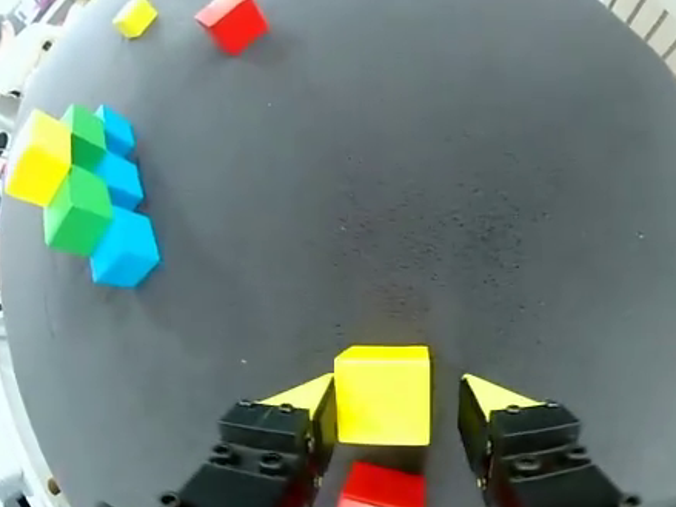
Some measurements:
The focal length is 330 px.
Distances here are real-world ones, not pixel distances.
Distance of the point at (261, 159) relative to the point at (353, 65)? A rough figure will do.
7 cm
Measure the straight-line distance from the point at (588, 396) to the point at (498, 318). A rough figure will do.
6 cm
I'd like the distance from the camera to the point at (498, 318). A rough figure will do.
11 cm
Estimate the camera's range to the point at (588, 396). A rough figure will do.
10 cm
